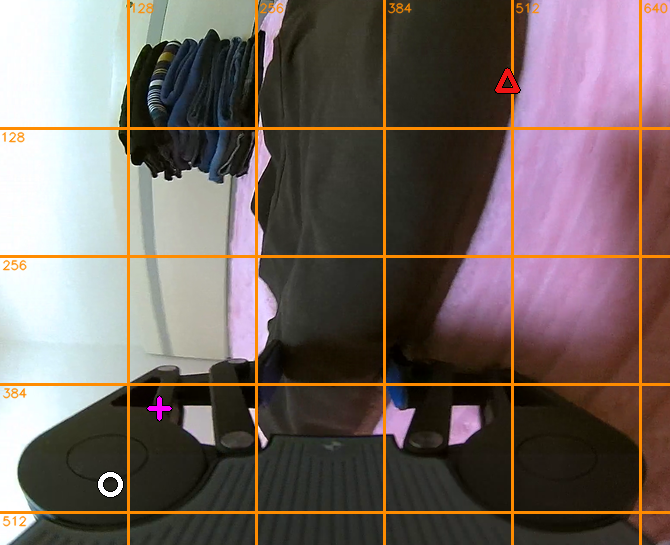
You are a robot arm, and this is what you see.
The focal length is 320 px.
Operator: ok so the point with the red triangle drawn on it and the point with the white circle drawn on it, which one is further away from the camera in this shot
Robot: The point with the red triangle drawn on it.
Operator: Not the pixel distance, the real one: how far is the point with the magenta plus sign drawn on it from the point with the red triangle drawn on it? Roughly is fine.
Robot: 6 in.
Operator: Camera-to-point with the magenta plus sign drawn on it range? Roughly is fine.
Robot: 3 in.
